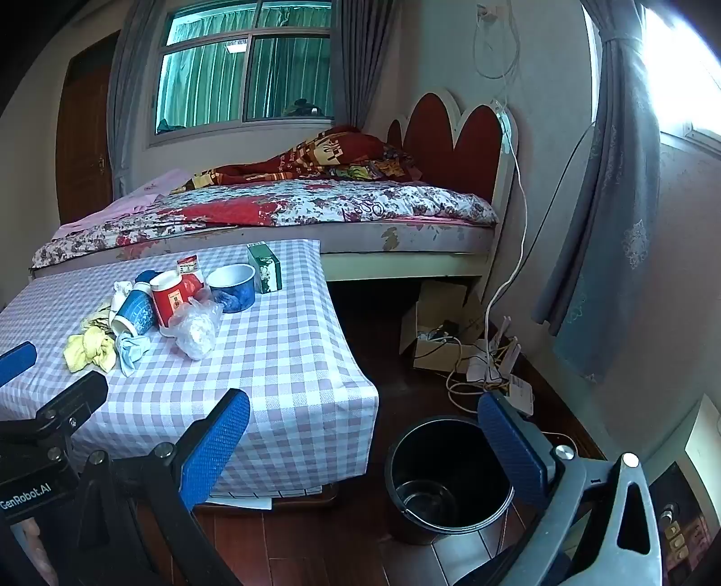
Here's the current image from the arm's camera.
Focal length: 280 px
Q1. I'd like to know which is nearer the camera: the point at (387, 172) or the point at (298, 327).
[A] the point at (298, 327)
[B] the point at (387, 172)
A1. A

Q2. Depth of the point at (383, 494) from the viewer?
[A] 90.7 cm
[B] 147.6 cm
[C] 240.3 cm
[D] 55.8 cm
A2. D

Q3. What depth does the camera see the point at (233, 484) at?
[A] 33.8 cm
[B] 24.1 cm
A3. A

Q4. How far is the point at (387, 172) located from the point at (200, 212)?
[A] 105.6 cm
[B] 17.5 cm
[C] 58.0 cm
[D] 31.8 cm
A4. A

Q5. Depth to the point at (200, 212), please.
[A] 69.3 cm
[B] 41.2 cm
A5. A

